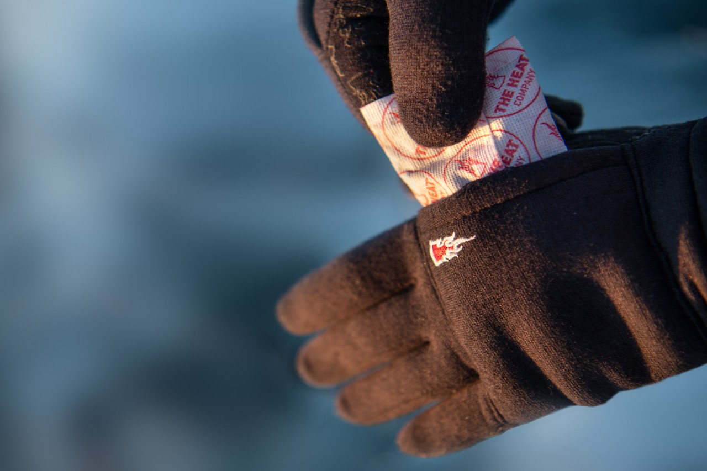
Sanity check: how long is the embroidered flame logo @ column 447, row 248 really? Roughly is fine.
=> 2cm
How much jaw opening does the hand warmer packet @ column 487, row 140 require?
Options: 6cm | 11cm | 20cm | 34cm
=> 6cm
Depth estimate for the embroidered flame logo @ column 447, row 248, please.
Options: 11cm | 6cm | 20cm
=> 20cm
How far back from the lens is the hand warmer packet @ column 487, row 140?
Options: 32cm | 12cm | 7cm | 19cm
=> 19cm
